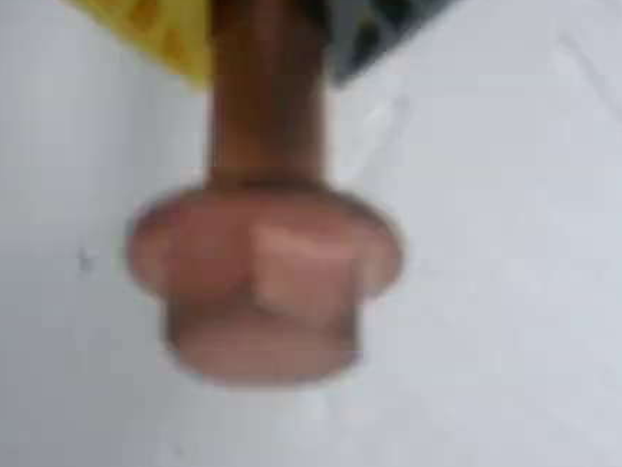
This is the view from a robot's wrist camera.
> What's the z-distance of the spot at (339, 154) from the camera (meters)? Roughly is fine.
0.17 m
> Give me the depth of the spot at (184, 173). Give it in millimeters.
176 mm
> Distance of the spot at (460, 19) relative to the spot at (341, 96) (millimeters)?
35 mm
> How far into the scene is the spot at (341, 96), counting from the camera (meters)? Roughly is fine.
0.17 m
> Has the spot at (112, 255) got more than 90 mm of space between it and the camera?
yep
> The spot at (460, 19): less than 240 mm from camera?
yep
